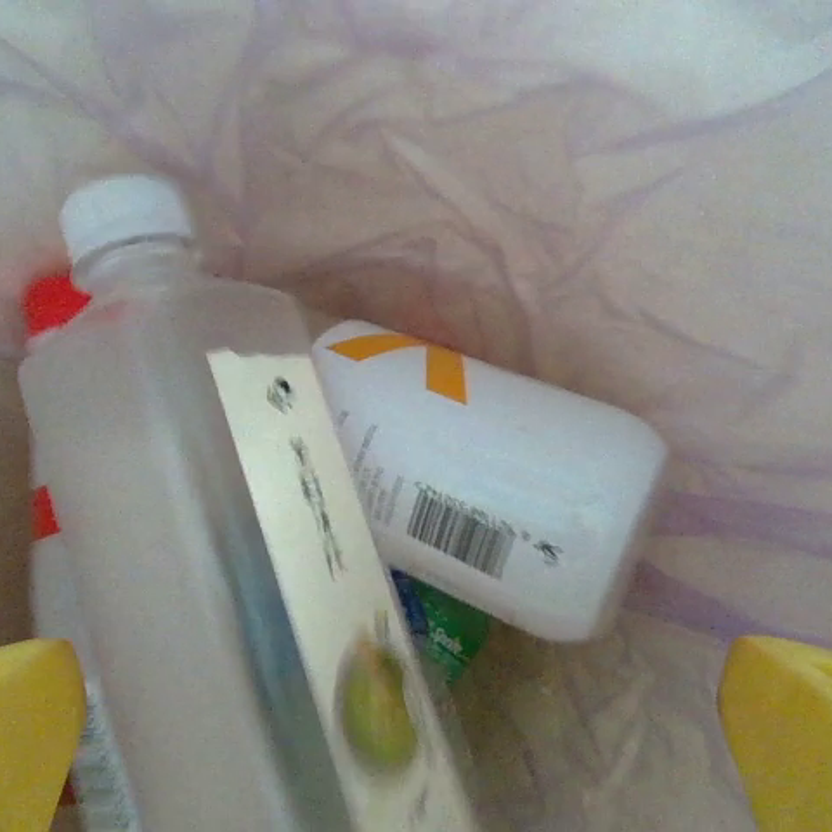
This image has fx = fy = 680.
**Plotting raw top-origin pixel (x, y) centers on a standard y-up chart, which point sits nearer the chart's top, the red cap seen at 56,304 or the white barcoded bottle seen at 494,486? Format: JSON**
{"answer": "the white barcoded bottle"}

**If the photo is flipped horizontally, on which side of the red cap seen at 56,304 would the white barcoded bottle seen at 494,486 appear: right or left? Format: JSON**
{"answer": "left"}

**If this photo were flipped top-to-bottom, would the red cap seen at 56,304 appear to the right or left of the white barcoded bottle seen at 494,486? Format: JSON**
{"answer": "left"}

